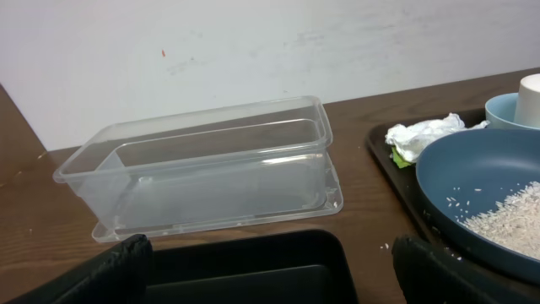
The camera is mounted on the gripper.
**If the camera were rotated 180 degrees about its viewing axis, would the white cup at pixel x=527, y=106 appear to the right of the gripper?**
No.

**If the light blue bowl at pixel x=501, y=104 were shoved to the left across the picture, would it head toward the edge or the middle?**
The middle.

